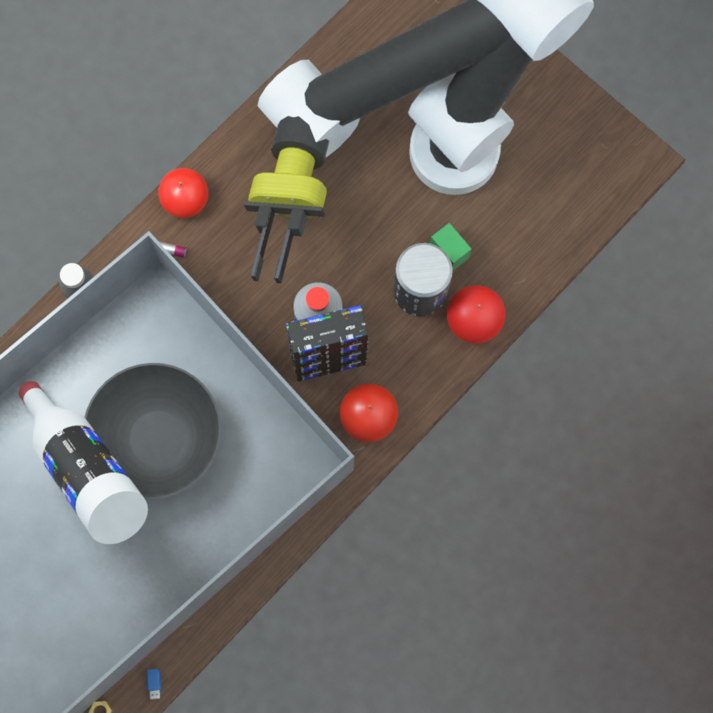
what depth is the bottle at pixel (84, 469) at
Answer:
approximately 5.8 ft
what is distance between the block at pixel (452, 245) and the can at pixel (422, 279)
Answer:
approximately 0.3 ft
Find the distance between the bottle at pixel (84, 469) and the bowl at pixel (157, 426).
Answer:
approximately 0.7 ft
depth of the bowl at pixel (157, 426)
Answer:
approximately 6.5 ft
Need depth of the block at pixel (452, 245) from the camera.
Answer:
approximately 6.5 ft
